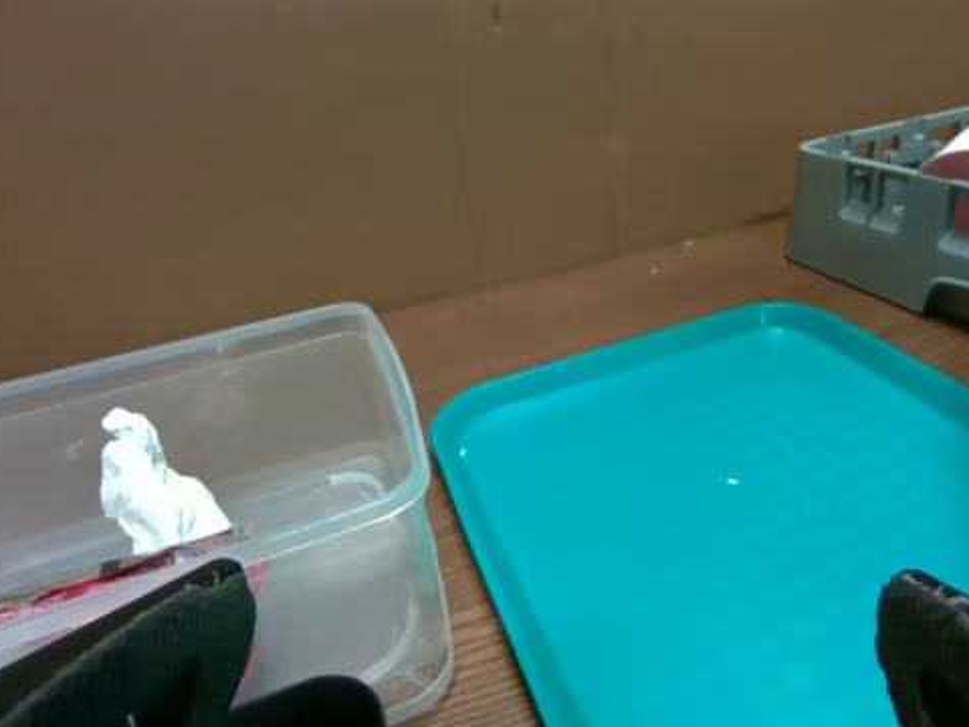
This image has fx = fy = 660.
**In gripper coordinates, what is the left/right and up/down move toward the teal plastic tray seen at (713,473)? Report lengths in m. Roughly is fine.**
Right 0.08 m, then down 0.14 m

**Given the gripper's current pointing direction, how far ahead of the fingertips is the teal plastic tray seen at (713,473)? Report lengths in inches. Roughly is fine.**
About 9 in

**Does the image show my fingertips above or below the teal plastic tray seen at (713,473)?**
Below

